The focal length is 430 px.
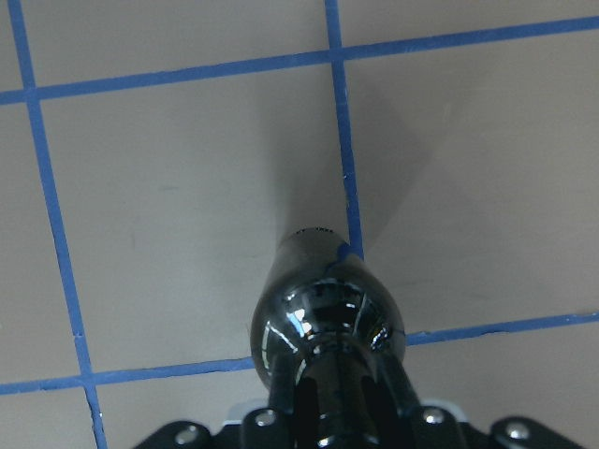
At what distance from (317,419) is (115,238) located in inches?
11.19

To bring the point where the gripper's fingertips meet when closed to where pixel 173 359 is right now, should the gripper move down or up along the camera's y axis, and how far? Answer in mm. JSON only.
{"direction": "down", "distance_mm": 57}

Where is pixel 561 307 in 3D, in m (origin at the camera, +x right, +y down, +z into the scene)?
(0.222, 0.069, 0.371)

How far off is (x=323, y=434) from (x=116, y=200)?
0.292 meters

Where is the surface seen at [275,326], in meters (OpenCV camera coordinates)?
(-0.012, 0.045, 0.192)

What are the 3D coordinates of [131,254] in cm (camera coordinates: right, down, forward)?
(-14.1, 2.4, 35.8)

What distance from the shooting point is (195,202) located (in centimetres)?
35.3

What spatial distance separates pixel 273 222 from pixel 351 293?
0.171 meters

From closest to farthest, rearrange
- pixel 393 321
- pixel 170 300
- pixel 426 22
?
pixel 393 321, pixel 426 22, pixel 170 300

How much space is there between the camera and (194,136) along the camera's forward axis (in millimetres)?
346

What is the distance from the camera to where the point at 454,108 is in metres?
0.346

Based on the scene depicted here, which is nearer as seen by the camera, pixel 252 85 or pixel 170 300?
pixel 252 85

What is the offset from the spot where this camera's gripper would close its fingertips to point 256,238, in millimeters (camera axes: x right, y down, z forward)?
(-50, -47, 198)

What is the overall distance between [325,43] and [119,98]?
167mm

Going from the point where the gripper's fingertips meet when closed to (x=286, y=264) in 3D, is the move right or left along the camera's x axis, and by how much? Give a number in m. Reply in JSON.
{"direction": "left", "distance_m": 0.021}

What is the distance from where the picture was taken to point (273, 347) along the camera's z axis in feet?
0.626

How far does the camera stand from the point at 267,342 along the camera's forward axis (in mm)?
194

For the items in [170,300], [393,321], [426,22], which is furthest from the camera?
[170,300]

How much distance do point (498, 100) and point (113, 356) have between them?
38.2 centimetres

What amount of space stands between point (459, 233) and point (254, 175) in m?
0.176

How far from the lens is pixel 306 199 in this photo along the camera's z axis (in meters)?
0.354

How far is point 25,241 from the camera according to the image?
35.5 centimetres

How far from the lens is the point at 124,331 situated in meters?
0.367

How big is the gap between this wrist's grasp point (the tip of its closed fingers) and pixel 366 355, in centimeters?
1.6

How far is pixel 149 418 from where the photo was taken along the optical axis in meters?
0.378

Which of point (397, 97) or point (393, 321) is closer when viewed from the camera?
point (393, 321)
